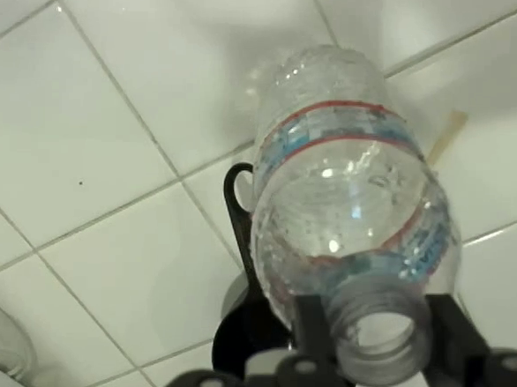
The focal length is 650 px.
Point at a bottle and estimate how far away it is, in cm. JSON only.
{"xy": [352, 225], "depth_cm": 18.6}
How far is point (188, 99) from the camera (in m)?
0.346
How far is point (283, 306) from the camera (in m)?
0.199
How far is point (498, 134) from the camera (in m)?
0.343
